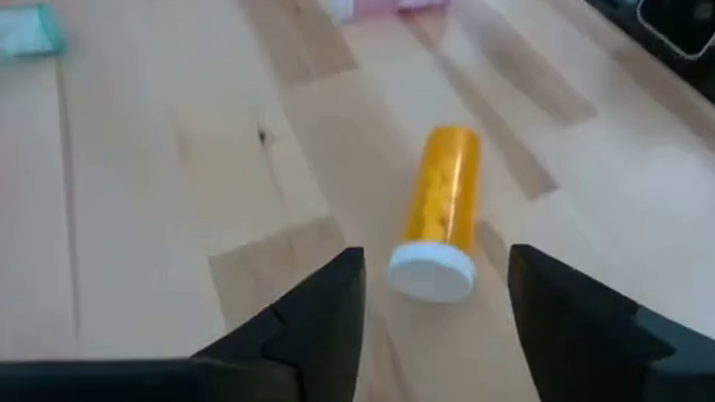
### Distance of the spot at (491, 116) from the lens (centimeters)? Roughly is fine.
21 cm

### Distance from the spot at (491, 116) to the spot at (116, 131) (centimeters)? Roughly is fine.
16 cm

### i need the depth for the spot at (404, 169)
Measure in centimeters. Roughly is fine.
19 cm

### Report the depth value at the spot at (491, 170). Measure in centimeters. Roughly is fine.
19 cm

### Could you estimate how far the spot at (116, 131) is from the camera (centimeters)? Roughly is fine.
21 cm

